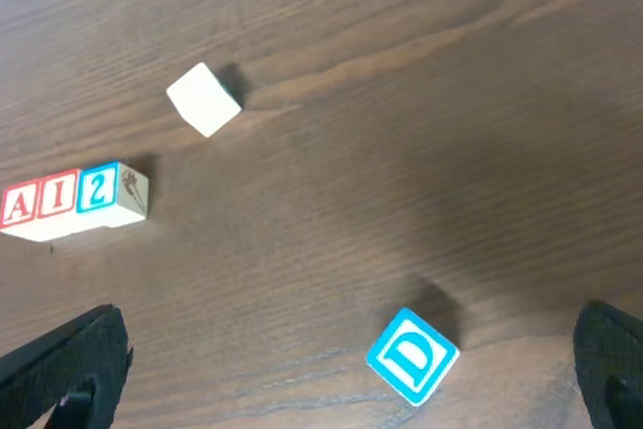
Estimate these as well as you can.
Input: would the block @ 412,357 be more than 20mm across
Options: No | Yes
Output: Yes
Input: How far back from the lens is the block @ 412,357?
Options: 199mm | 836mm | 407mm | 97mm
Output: 199mm
